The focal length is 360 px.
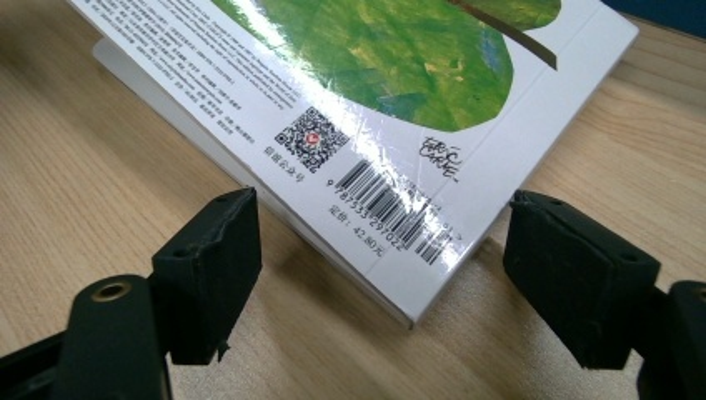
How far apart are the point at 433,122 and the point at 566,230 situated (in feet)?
0.14

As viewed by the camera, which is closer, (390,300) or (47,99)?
(390,300)

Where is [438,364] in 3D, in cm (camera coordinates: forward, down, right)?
(9.3, 4.2, 2.2)

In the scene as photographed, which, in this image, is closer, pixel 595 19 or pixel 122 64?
pixel 595 19

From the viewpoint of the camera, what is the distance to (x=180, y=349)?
0.215 ft

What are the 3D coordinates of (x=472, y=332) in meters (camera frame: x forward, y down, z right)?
(0.096, 0.035, 0.032)

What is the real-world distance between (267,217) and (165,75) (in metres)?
0.05

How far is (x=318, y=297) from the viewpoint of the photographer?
4.10 inches

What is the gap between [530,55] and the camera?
12.0 cm

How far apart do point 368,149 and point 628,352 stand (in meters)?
0.07

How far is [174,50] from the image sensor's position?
115 mm

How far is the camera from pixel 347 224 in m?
0.10

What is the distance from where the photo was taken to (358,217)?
0.10 metres

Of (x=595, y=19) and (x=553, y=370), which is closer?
(x=553, y=370)

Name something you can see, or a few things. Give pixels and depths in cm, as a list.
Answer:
- glossy book cover (392, 125): 9.5 cm

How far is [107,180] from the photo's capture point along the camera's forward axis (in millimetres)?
131

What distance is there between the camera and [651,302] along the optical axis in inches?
2.31

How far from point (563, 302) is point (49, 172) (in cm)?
17.2
